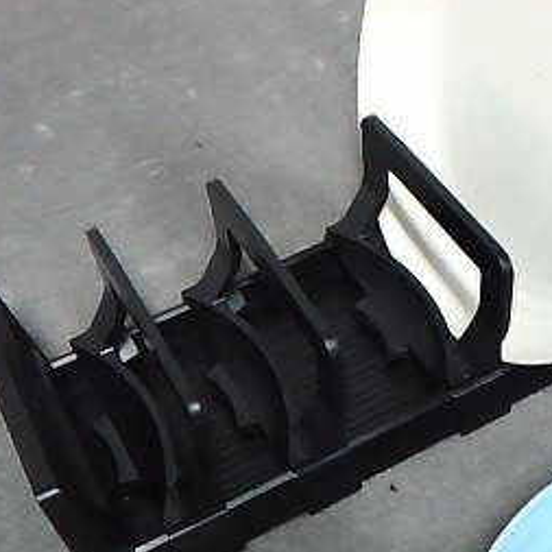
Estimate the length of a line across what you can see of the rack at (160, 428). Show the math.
Actual size ≈ 13.1 cm
Opposite edges: (370, 118), (516, 401)
Size in the image = √((516 − 370)² + (401 − 118)²) = 318 px
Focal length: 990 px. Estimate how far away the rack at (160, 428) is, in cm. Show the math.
Distance from the camera = focal length × actual size ÷ size in the image = 990 × 13.1 ÷ 318 = 40.8 cm
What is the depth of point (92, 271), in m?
0.47
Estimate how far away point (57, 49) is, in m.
0.59
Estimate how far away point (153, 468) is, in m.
0.37
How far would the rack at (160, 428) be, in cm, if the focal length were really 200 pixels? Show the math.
Distance from the camera = focal length × actual size ÷ size in the image = 200 × 13.1 ÷ 318 = 8.2 cm
